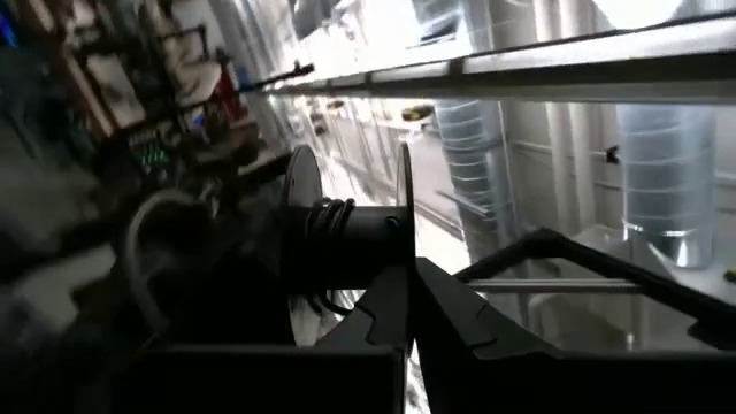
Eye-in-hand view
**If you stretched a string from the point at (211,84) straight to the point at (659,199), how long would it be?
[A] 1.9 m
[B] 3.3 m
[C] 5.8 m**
[B]

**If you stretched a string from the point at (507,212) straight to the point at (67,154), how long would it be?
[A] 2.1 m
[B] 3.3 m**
[B]

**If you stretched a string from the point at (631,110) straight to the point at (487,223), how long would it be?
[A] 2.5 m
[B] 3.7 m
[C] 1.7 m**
[C]

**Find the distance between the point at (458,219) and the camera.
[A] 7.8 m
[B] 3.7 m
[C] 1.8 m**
[B]

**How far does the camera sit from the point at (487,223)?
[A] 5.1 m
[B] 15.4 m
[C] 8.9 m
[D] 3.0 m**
[D]

